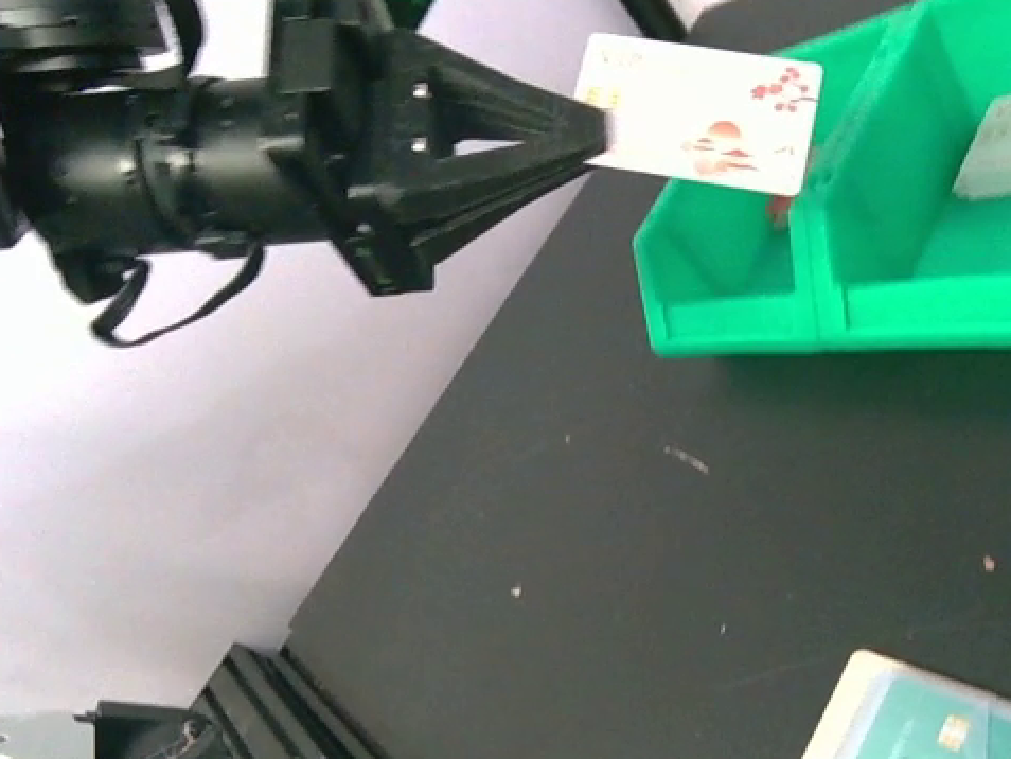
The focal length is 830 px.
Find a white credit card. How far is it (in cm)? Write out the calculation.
Pixel: (694, 113)
Opposite edges: (575, 93), (811, 132)
Size in pixels = sqrt((811 - 575)^2 + (132 - 93)^2) = 239 px
True size ≈ 8.5 cm
Distance = focal length * true size / size in pixels = 830 * 8.5 / 239 = 29.5 cm
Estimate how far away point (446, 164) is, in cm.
27.4
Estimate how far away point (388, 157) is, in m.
0.270
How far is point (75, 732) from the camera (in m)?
0.367
